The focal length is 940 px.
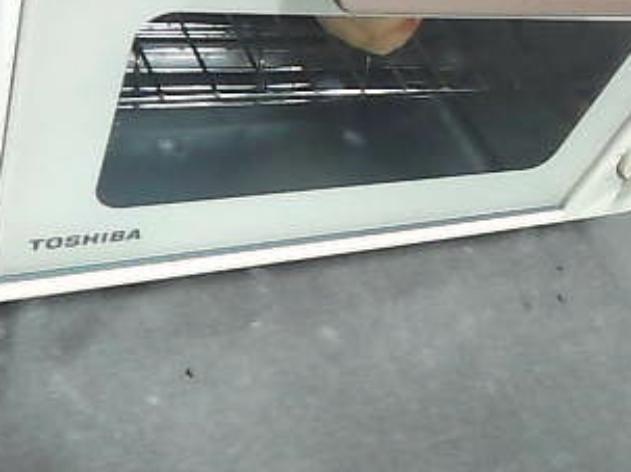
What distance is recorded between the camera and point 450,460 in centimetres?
40.6

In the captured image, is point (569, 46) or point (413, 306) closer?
point (569, 46)

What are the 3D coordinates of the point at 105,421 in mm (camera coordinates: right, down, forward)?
(-81, 71, 363)

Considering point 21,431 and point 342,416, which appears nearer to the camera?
point 21,431

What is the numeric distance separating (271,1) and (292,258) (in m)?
0.153

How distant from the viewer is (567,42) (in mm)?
405

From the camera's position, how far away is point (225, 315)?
1.369ft

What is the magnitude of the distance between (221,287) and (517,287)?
6.46 inches

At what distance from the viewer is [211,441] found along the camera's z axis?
0.373 metres

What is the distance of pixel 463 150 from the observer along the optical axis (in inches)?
17.48

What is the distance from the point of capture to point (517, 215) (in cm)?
48.2

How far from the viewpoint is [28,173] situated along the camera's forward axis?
0.311 meters

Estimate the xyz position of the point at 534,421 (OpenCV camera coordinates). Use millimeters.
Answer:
(103, 87, 437)

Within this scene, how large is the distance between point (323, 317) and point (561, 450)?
0.127m

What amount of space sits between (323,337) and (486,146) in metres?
0.120

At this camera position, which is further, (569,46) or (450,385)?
(450,385)

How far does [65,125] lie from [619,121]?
0.267 meters

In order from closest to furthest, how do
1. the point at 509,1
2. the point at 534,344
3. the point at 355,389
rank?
the point at 509,1, the point at 355,389, the point at 534,344

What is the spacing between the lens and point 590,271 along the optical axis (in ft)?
1.724

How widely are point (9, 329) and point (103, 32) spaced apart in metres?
0.150

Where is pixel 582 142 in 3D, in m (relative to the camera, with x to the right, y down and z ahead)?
(0.128, -0.045, 0.451)

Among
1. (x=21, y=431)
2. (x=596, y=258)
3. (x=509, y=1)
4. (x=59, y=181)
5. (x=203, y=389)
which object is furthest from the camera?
(x=596, y=258)

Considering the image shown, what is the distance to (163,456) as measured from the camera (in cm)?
36.2
